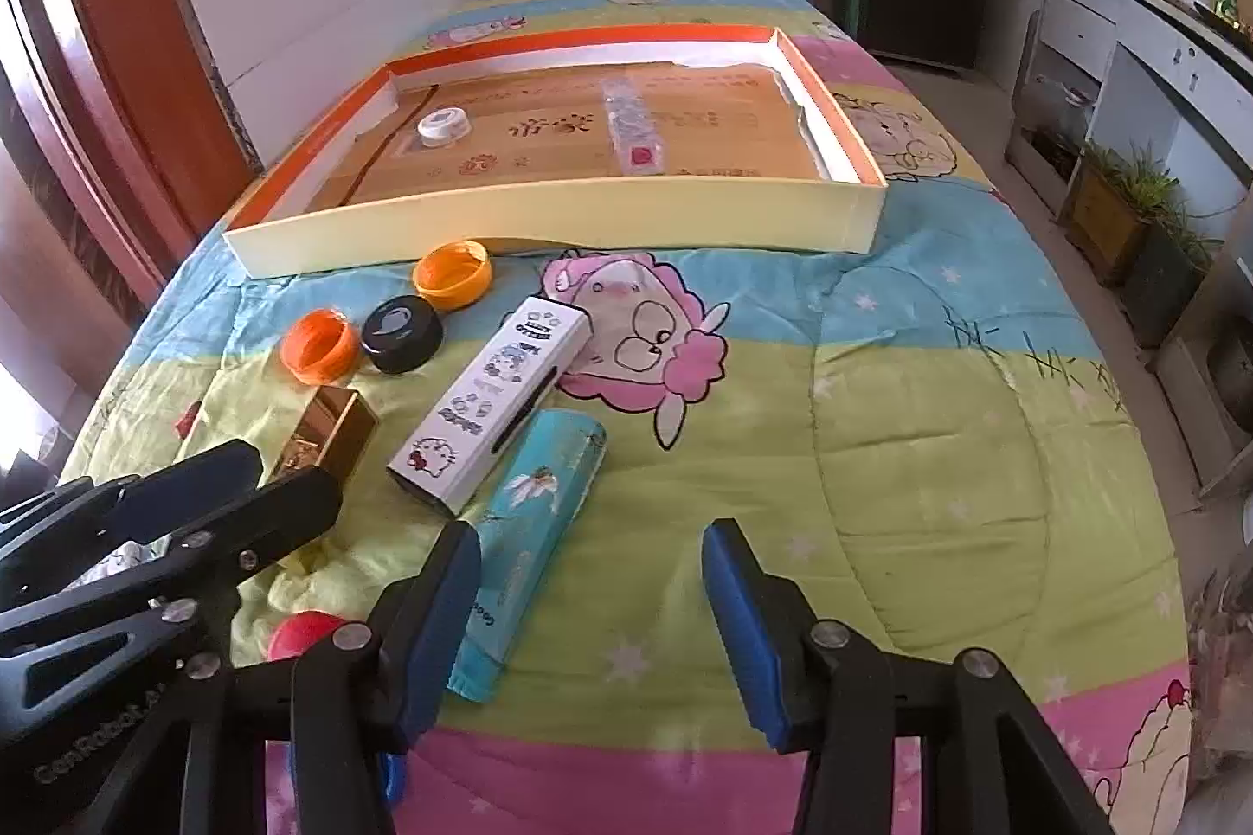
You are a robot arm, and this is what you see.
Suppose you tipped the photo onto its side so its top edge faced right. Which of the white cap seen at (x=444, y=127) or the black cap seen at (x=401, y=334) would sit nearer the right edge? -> the white cap
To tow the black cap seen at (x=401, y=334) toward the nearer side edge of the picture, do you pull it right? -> no
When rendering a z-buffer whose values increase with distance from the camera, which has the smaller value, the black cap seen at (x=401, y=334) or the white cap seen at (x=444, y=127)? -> the black cap
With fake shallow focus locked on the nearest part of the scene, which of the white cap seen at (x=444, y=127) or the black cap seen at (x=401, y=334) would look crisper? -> the black cap
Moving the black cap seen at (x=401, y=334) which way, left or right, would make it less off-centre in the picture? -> right
